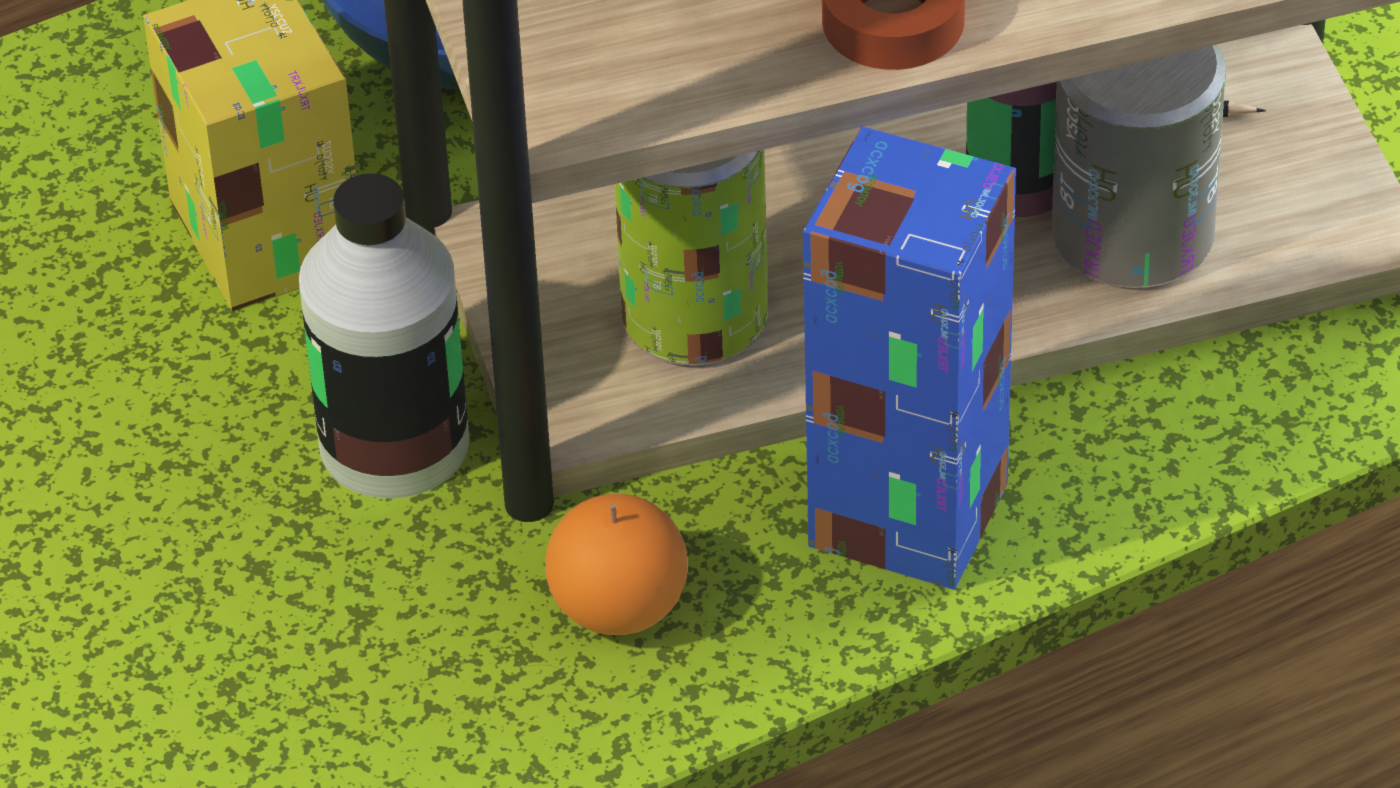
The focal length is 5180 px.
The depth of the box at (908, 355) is 2.1 m.
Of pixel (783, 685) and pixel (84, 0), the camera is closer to pixel (783, 685).
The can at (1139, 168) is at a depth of 2.3 m.
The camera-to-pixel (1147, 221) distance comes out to 2.3 m.
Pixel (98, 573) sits 2.3 m from the camera.
